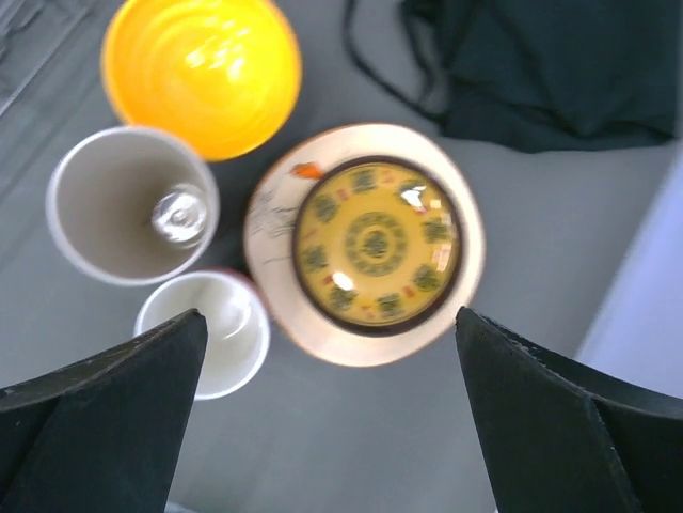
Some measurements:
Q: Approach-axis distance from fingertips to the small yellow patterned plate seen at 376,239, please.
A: Approx. 165 millimetres.
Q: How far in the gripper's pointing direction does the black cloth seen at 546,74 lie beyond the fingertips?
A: Around 263 millimetres to go.
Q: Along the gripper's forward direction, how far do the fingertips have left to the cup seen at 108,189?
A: 129 millimetres more.
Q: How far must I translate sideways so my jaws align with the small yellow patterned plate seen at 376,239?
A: Approximately 34 millimetres to the right.
